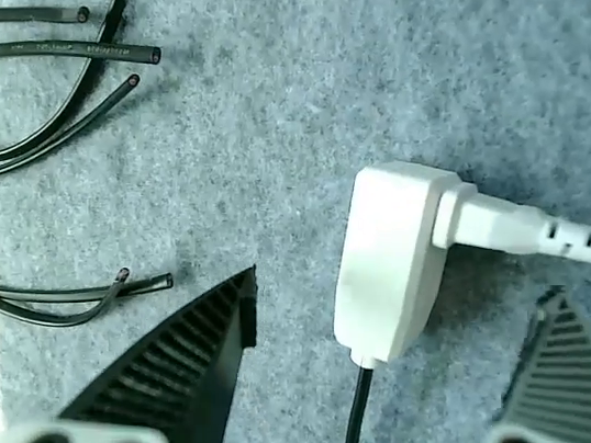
Q1. What is the depth value of pixel (196, 127)? Tell me briefly.
A1. About 16.6 centimetres.

Q2. What is the depth value of pixel (97, 305)? Tell me briefly.
A2. About 19.0 centimetres.

Q3. What is the depth value of pixel (202, 137)? Tell me briefly.
A3. About 16.6 centimetres.

Q4. What is the depth value of pixel (66, 46)? Tell me briefly.
A4. About 17.1 centimetres.

Q5. What is the depth value of pixel (49, 25)? Tell me briefly.
A5. About 18.0 centimetres.

Q6. What is the depth value of pixel (43, 53)? Tell me briefly.
A6. About 17.7 centimetres.

Q7. Find the distance between pixel (202, 137) and pixel (272, 418). Tell me briefly.
A7. Straight line: 10.3 centimetres.

Q8. Give me the range from the camera to pixel (272, 418). Answer in a sentence.
A8. The depth is 18.0 centimetres.

